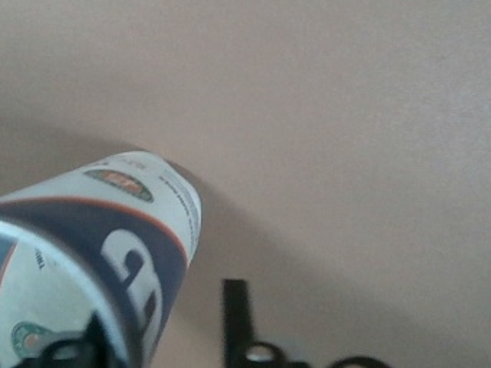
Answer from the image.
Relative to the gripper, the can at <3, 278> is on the left.
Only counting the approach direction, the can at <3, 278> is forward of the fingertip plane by 3.7cm.
